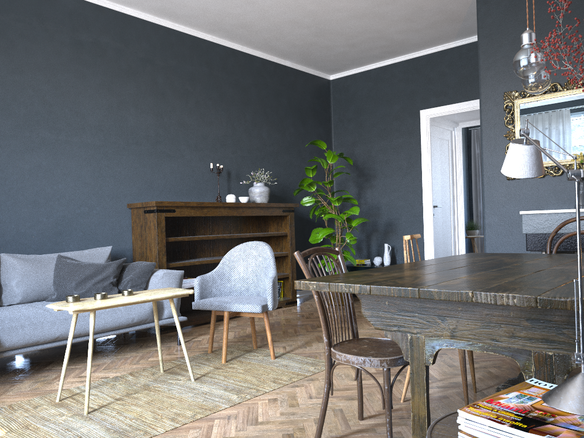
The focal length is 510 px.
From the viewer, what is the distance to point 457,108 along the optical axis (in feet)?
19.3

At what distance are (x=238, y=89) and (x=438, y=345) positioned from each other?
4.71 m

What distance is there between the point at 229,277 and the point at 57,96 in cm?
213

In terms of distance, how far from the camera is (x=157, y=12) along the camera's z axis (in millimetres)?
4830

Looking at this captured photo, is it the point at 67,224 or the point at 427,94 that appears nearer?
the point at 67,224

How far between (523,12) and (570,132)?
1.13 meters

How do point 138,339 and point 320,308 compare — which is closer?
point 320,308

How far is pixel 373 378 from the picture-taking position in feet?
6.40

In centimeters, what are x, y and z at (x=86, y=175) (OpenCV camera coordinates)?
(-178, -45, 440)

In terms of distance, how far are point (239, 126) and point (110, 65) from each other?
161cm

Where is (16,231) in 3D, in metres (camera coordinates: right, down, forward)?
(-2.15, 0.04, 3.95)

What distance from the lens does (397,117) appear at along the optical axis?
6.44 m

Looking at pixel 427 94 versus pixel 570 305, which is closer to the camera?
pixel 570 305

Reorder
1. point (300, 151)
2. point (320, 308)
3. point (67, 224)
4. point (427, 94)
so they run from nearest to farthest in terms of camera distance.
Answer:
point (320, 308)
point (67, 224)
point (427, 94)
point (300, 151)

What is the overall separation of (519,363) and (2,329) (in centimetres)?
286

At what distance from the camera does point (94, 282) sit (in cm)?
369

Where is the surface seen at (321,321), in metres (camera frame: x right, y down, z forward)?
(0.12, 0.40, 2.14)

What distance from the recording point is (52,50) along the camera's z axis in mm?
4199

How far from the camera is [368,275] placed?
1.87m

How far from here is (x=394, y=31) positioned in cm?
552

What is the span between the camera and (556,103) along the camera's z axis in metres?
4.17

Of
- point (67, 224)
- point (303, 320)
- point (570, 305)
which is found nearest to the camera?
point (570, 305)

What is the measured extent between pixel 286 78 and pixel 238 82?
2.81 feet
